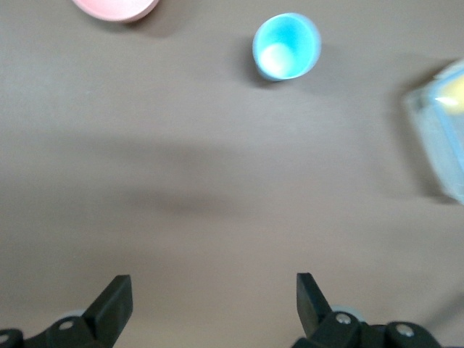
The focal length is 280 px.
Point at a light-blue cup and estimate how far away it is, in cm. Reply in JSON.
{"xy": [287, 39], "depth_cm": 40.4}
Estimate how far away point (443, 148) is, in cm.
40.1
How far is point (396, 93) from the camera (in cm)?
43.0
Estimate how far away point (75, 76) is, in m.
0.429
